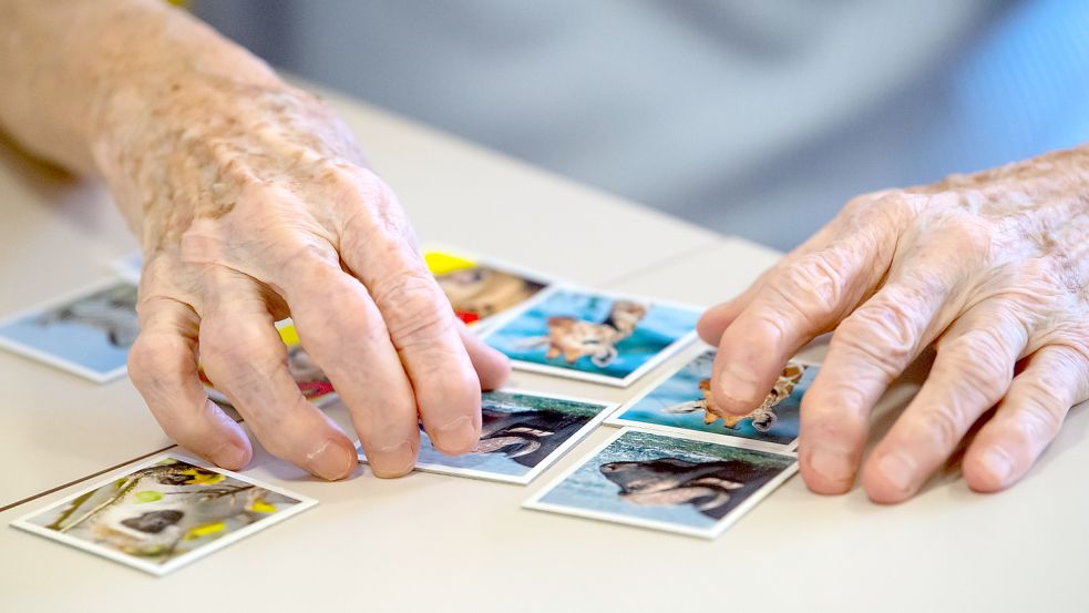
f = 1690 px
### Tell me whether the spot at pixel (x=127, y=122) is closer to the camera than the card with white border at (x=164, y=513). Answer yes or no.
no

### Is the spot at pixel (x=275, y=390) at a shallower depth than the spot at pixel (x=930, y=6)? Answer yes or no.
yes

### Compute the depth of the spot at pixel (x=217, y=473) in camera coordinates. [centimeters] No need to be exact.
Roughly 43 centimeters.

